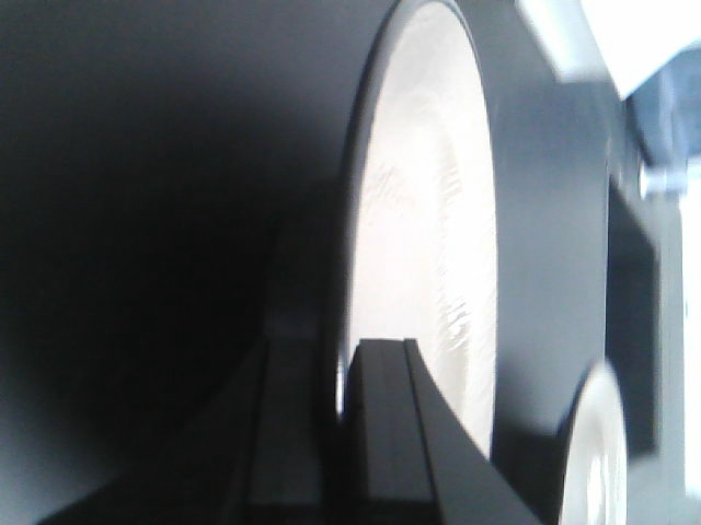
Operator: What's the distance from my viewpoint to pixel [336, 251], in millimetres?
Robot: 101 mm.
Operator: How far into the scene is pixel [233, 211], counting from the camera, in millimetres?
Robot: 191 mm.
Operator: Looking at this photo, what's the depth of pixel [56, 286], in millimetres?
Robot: 146 mm.
